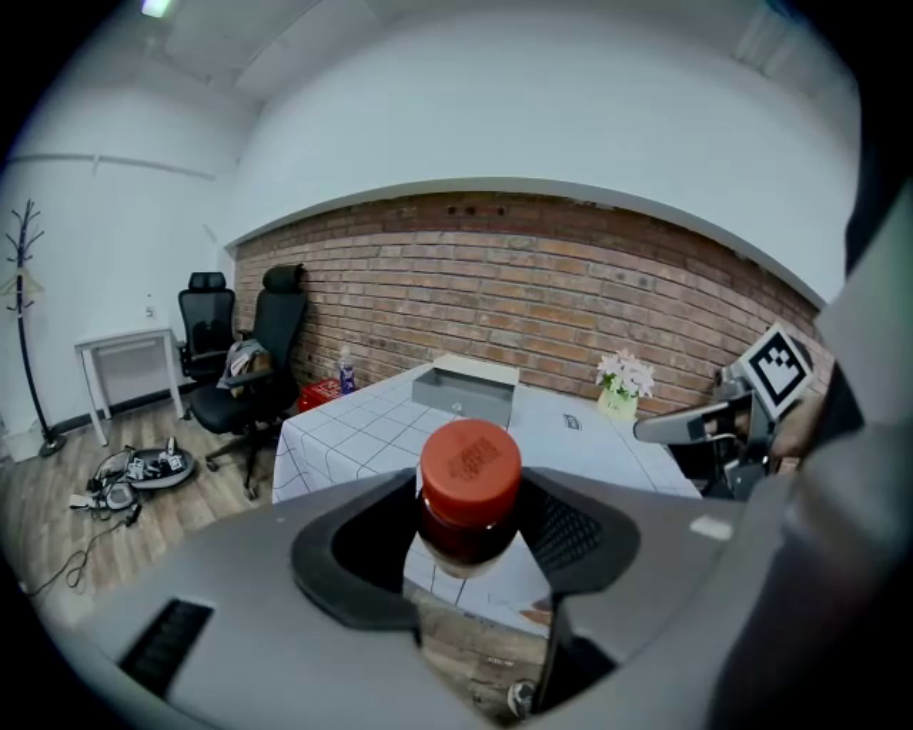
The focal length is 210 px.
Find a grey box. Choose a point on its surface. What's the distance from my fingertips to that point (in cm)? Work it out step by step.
Where the fingertips would meet: pixel (473, 462), depth ≈ 11.0 cm
Grey box: pixel (432, 388), depth ≈ 48.8 cm
Ahead = object depth - fingertip depth = 48.8 - 11.0 = 37.8 cm
Right of the fingertips ≈ -6.8 cm
Down from the fingertips ≈ 0.4 cm
Straight-line distance = sqrt(ahead^2 + right^2 + down^2) = sqrt(37.8^2 + (-6.8)^2 + 0.4^2) = 38.4 cm
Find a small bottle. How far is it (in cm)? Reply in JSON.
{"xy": [471, 459], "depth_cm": 7.8}
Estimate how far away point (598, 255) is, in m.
0.61
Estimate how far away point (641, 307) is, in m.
0.59
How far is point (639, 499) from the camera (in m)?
0.06
